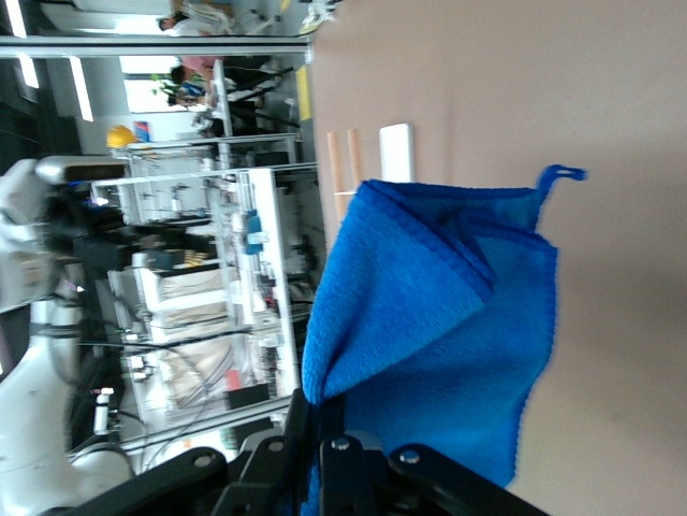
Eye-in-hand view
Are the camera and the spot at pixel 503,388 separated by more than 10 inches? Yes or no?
No
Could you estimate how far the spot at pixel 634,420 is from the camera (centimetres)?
46.0 centimetres
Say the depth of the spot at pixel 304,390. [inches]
5.9 inches
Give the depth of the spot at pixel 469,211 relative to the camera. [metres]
0.159 metres
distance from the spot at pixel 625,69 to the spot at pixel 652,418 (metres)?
0.362 metres
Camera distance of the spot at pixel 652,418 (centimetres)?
44.1 centimetres
